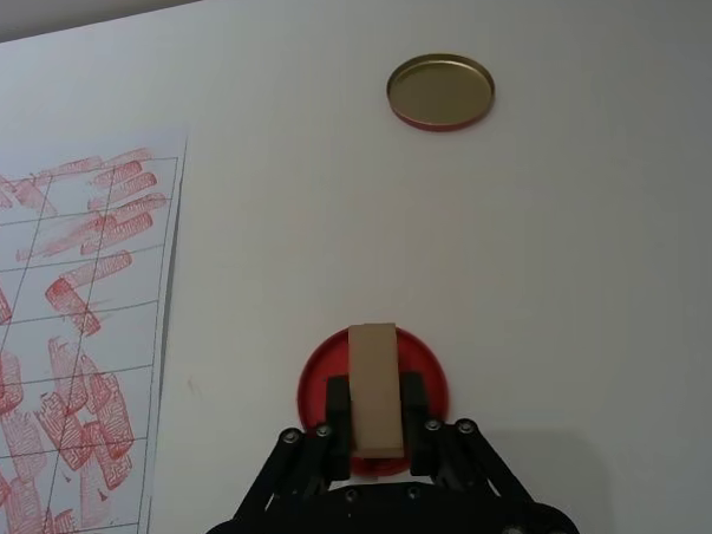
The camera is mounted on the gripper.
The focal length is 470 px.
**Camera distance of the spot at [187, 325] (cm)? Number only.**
23.3

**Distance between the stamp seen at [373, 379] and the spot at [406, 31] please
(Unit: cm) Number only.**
27.0

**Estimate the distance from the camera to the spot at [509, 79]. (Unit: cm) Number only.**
30.5

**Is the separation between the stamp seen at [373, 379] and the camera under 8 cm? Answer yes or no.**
No.

